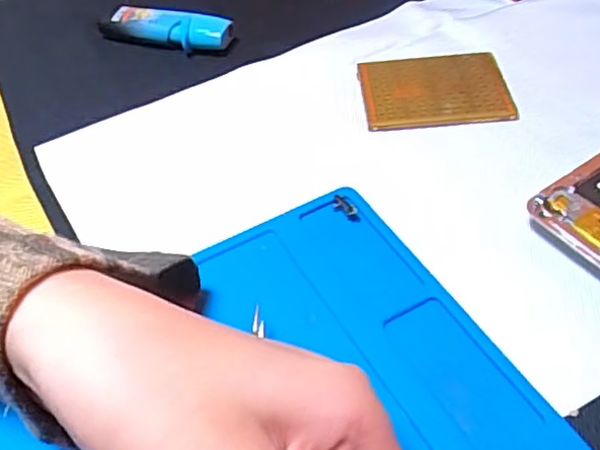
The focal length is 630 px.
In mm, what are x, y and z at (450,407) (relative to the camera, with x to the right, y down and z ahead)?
(51, 62, 211)

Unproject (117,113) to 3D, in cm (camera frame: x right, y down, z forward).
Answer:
(-9.7, -5.9, 33.1)

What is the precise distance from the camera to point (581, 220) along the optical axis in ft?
0.81

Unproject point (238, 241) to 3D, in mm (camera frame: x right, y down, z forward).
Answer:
(-26, 7, 265)

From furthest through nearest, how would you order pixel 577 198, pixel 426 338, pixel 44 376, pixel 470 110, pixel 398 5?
1. pixel 398 5
2. pixel 470 110
3. pixel 577 198
4. pixel 426 338
5. pixel 44 376

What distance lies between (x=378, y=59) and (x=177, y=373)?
9.85 inches

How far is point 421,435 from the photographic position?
205 millimetres

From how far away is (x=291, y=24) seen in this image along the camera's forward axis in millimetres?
379

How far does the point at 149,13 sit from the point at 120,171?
99 millimetres

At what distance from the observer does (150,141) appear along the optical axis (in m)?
0.36

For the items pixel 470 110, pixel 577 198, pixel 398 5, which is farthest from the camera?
pixel 398 5

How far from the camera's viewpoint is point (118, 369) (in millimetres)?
146

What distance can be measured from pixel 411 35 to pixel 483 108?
0.08 metres

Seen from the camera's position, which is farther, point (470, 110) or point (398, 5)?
point (398, 5)

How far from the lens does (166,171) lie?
1.224 ft

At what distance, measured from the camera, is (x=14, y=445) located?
0.704ft

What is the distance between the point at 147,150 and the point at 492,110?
190 mm

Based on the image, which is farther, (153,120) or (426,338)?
(153,120)

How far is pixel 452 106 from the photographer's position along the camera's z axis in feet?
1.02

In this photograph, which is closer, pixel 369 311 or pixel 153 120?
pixel 369 311

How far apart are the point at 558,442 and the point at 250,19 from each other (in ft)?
0.96

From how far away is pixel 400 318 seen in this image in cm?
23.5

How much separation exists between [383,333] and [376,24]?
213 mm
